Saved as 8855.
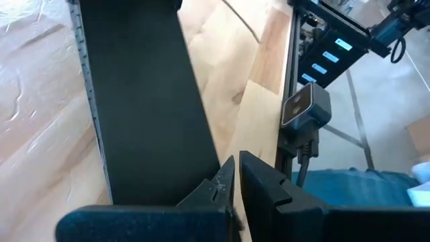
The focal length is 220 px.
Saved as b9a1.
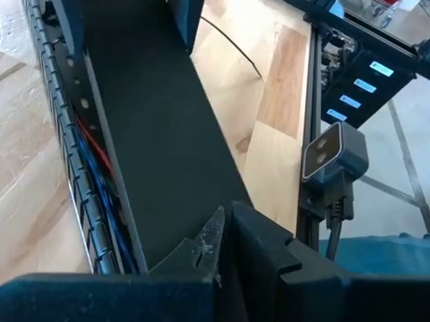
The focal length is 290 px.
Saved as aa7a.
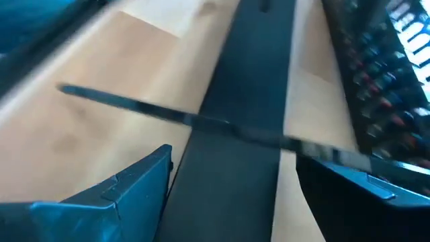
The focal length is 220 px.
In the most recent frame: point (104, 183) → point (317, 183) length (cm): 7.8
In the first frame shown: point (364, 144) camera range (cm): 190.0
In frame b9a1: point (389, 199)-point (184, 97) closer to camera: point (184, 97)
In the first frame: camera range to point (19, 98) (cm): 15.8
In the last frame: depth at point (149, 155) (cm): 9.1
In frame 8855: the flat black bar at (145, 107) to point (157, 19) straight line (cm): 5.2
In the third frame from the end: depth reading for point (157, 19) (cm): 11.6
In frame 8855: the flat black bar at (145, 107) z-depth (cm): 9.7
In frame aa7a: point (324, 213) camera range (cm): 8.3
